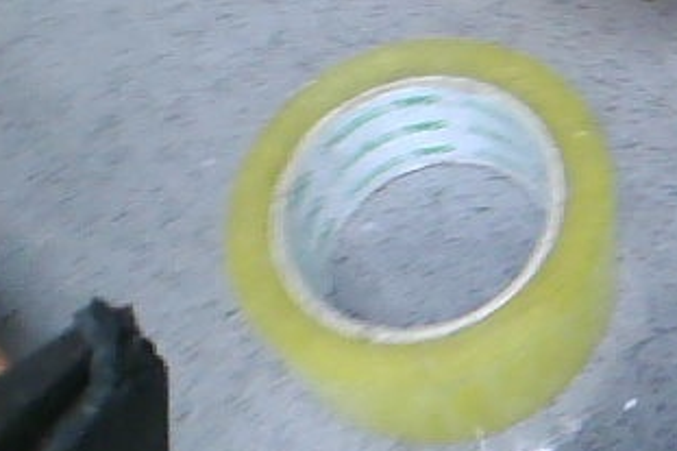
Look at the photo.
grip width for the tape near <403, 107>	11 cm.
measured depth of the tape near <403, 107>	33 cm.
